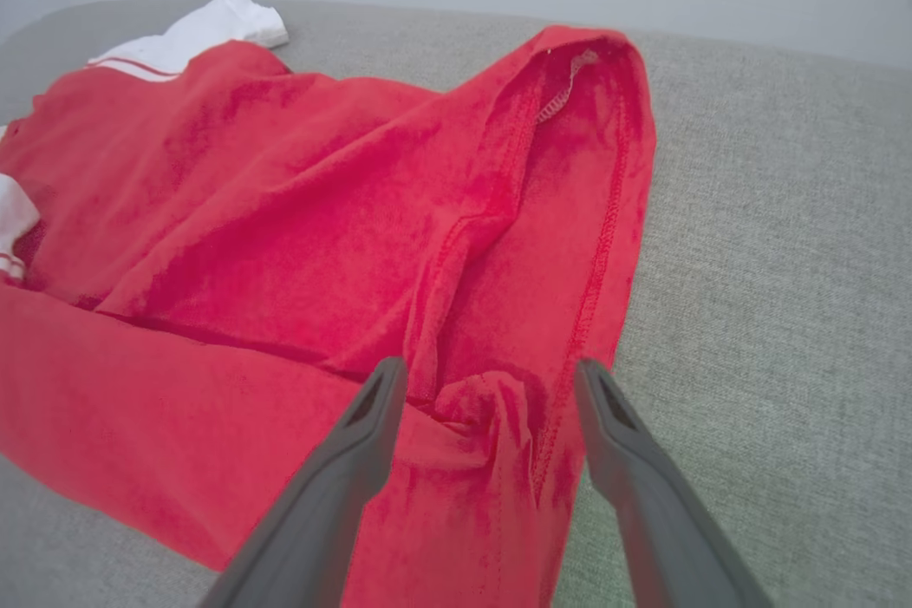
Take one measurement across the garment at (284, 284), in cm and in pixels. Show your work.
True size ≈ 22.9 cm
Edge pixels: (212, 567), (337, 80)
Size in pixels = √((337 - 212)² + (567 - 80)²) = 503 px
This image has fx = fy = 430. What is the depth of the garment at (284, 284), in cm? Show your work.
Distance from the camera = focal length × true size / size in pixels = 430 × 22.9 / 503 = 19.6 cm
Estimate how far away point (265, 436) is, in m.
0.144
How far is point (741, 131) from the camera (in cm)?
20.5
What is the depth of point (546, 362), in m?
0.160
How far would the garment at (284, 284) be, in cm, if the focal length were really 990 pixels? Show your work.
Distance from the camera = focal length × true size / size in pixels = 990 × 22.9 / 503 = 45.1 cm
